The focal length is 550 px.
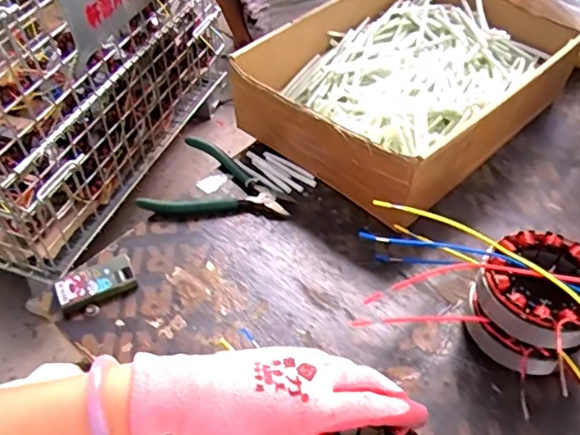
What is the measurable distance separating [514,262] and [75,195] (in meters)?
0.88

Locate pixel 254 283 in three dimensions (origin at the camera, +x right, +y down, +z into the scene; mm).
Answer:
(-32, 58, 480)

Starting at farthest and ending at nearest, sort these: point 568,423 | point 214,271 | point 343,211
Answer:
point 343,211 → point 214,271 → point 568,423

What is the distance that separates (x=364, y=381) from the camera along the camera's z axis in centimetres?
34.7

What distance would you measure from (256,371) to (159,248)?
21.3 cm

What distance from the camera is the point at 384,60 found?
640 millimetres

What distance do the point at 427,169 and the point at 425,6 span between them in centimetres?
30.6

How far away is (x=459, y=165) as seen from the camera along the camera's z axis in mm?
528

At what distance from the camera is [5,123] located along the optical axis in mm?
1153

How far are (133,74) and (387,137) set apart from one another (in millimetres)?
749

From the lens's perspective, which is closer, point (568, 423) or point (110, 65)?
point (568, 423)

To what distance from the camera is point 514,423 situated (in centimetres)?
39.8

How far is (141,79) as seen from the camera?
116.1 cm

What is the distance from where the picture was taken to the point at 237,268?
48.9 cm

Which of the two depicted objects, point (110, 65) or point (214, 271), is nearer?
point (214, 271)

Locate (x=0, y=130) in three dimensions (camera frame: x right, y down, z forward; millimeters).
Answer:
(-626, -186, 1156)

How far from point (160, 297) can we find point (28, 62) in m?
0.96

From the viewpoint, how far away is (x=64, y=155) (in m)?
0.99

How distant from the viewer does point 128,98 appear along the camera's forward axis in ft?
3.72

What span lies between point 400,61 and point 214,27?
0.85 metres

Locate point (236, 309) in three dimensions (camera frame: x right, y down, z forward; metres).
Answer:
(-0.046, 0.079, 0.463)

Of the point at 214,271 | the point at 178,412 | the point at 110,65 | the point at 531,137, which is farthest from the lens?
the point at 110,65

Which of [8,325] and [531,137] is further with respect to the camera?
[8,325]
